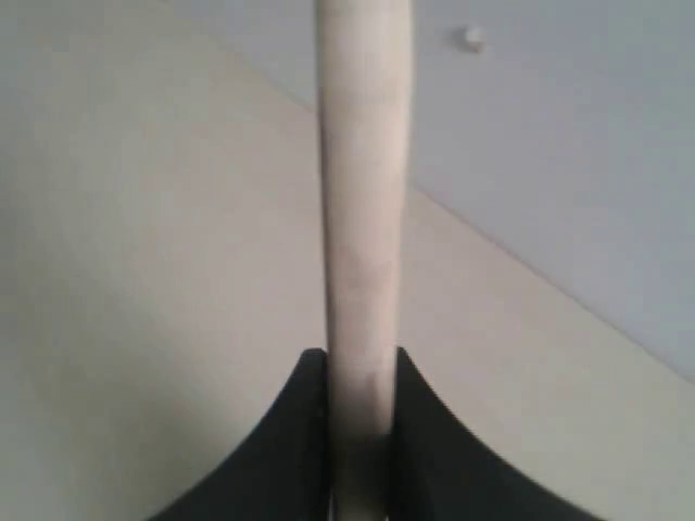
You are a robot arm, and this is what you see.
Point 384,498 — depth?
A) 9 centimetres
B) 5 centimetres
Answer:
A) 9 centimetres
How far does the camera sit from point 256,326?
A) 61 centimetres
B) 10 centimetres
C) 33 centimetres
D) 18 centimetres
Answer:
C) 33 centimetres
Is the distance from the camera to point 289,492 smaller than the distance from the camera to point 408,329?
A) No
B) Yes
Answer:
B) Yes
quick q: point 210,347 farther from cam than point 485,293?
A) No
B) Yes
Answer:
A) No
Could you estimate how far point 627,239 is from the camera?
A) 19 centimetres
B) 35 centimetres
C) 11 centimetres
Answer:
B) 35 centimetres
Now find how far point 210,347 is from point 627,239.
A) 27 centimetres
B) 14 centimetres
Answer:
A) 27 centimetres
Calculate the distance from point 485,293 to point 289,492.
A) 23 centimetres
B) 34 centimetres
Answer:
B) 34 centimetres
